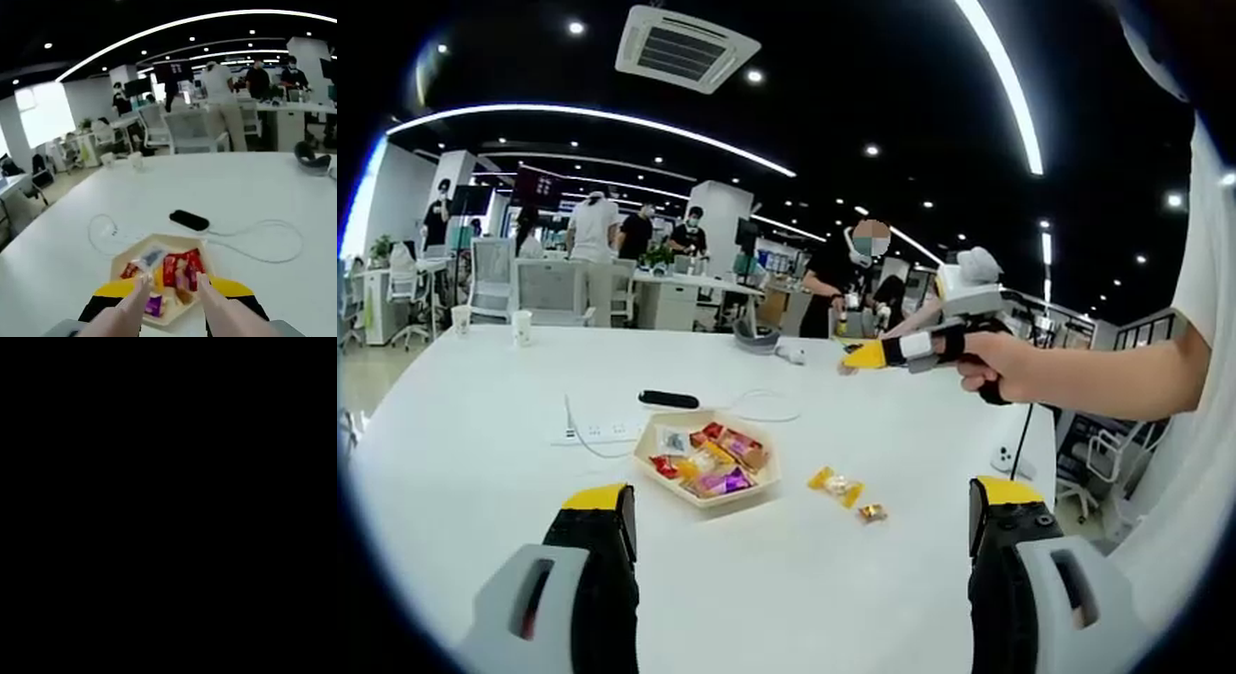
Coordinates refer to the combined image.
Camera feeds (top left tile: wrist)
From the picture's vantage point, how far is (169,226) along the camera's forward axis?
472 mm

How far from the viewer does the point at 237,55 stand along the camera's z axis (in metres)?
5.167

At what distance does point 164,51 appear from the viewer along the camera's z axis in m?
5.126

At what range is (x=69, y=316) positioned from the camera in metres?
0.252

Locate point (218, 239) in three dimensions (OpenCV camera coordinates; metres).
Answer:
(0.113, 0.157, 0.391)

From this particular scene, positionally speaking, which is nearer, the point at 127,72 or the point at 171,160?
the point at 171,160

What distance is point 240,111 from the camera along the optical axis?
209.4 cm

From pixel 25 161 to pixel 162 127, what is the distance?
3.918m

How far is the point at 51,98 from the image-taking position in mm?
4409

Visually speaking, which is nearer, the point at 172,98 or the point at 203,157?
the point at 203,157

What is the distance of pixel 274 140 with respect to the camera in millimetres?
2371

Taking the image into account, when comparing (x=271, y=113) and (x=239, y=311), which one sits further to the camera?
(x=271, y=113)

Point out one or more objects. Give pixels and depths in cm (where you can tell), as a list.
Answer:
- tray (127,258): 36.5 cm
- white cable (272,262)

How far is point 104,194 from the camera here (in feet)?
2.436

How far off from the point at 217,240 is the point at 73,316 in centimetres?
36.1

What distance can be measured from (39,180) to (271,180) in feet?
7.983

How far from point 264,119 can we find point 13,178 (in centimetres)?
371.5

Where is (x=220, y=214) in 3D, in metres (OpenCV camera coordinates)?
(0.137, 0.121, 0.470)
